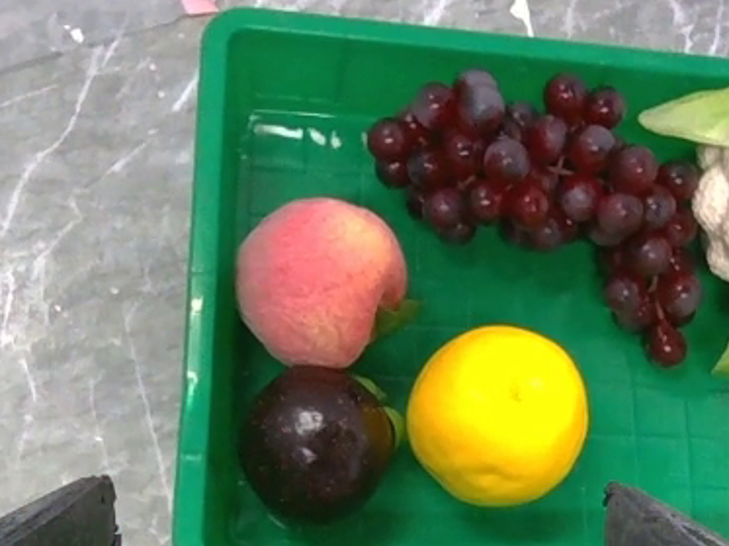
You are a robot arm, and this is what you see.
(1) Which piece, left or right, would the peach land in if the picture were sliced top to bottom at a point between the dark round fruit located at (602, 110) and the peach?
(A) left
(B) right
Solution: (A) left
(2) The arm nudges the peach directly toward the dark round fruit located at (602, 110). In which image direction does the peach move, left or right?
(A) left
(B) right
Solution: (B) right
